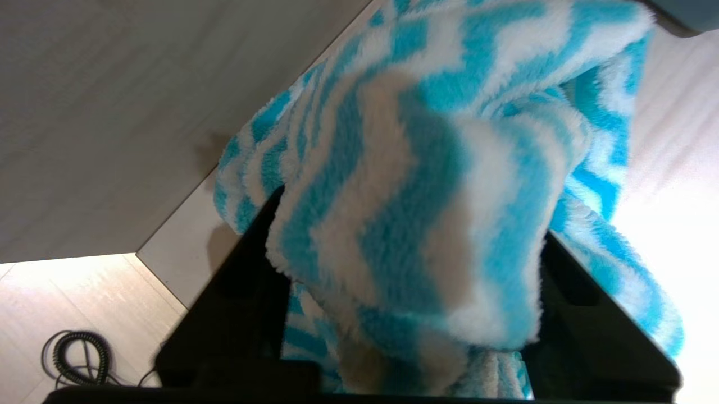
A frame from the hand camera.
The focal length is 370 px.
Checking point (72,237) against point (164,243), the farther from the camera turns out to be point (164,243).
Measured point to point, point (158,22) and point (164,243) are 0.135 m apart.
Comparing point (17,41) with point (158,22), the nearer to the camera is point (17,41).
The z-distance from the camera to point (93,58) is 0.112 m.
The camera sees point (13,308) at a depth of 1.031 m.
